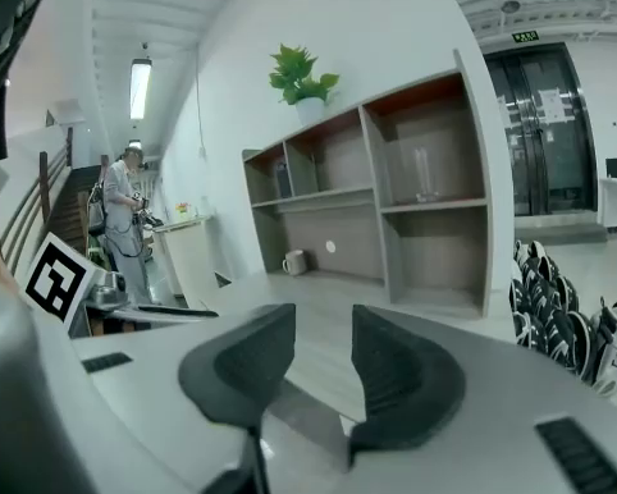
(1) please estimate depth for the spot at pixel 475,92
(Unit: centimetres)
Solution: 27.7 centimetres.
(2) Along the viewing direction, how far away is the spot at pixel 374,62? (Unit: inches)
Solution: 15.9 inches.
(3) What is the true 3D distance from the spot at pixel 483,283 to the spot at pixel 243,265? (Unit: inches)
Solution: 57.2 inches.
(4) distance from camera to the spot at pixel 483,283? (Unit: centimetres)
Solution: 42.4 centimetres.
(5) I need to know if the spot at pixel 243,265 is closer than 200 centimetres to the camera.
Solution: Yes.
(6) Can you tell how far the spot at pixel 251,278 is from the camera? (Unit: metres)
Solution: 0.937 metres.
